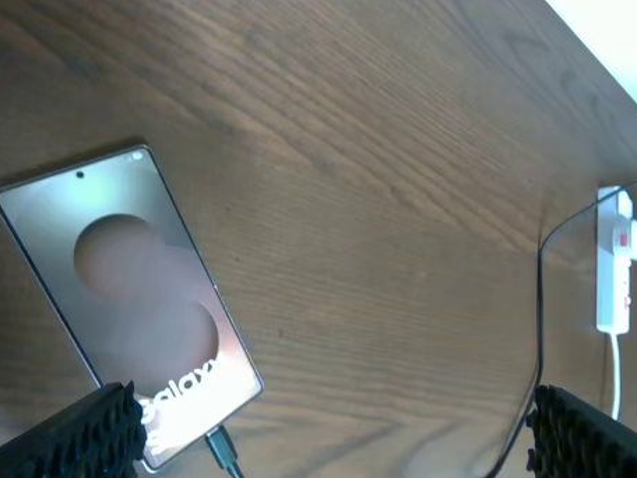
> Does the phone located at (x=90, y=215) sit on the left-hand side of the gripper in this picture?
Yep
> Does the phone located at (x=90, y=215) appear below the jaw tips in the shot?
Nope
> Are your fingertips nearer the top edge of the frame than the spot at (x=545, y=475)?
Yep
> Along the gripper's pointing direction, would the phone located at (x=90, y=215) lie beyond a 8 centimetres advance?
Yep
